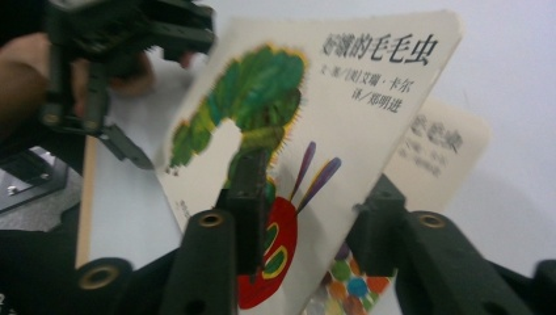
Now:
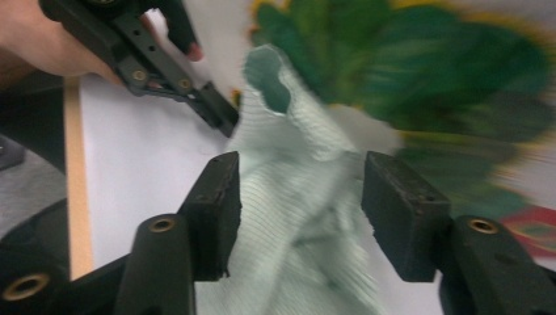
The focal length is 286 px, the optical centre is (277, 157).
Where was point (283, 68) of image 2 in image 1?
moved
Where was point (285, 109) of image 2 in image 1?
moved
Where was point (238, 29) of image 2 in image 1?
moved
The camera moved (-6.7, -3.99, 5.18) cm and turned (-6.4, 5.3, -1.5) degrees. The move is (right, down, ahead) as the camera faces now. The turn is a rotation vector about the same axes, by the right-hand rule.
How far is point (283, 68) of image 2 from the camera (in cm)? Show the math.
In image 1: it moved, so can't triangulate
Depth ≈ 9.3 cm
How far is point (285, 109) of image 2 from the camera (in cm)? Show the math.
In image 1: it moved, so can't triangulate
Depth ≈ 11.6 cm
